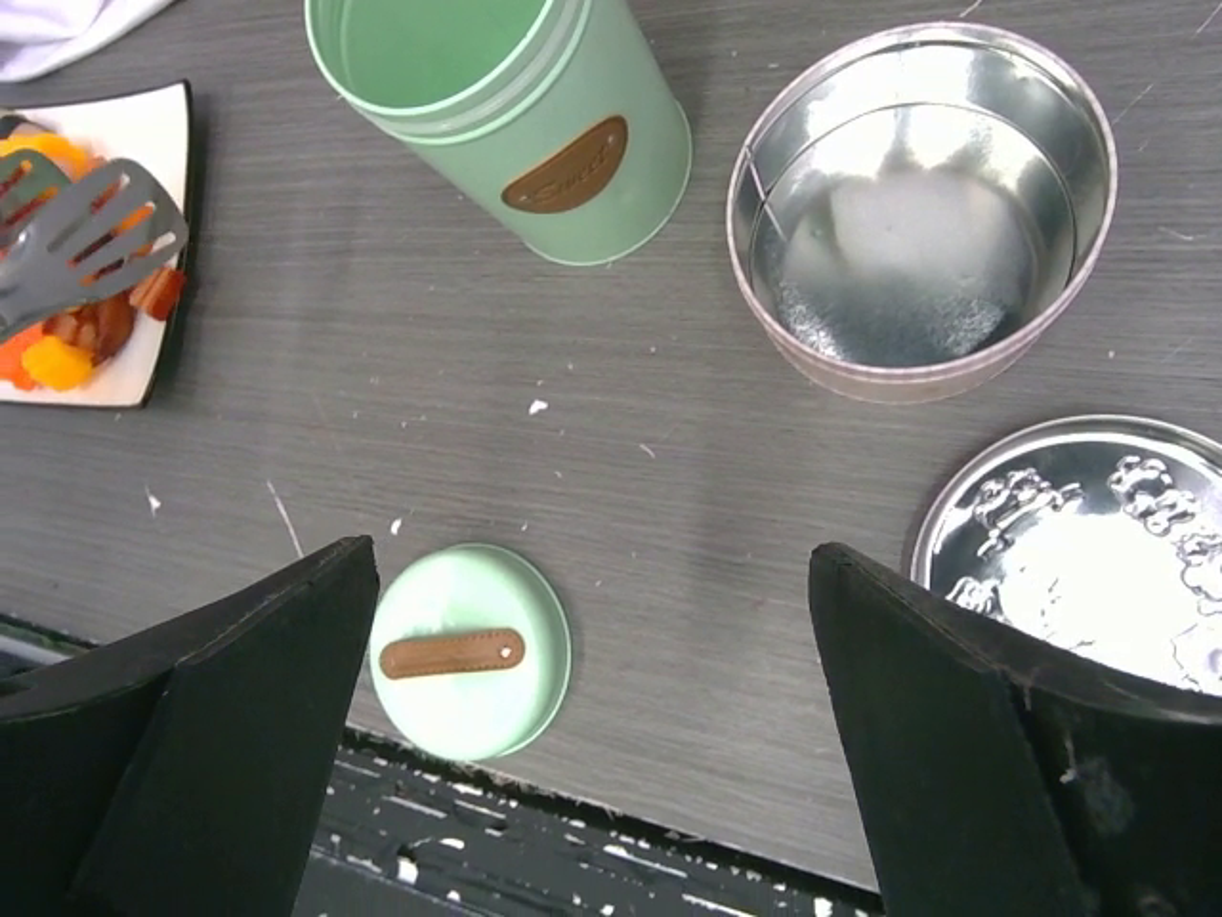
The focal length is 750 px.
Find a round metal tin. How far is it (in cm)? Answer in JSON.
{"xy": [921, 375], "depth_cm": 27.4}
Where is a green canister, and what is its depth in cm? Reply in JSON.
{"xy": [459, 182], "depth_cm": 30.5}
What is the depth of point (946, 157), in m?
0.328
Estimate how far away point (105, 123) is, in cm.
51.1
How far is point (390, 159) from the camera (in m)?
0.442
